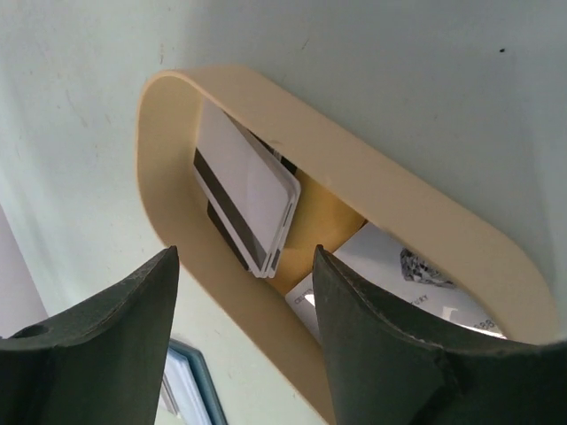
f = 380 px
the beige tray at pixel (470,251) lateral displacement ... right: 65 mm
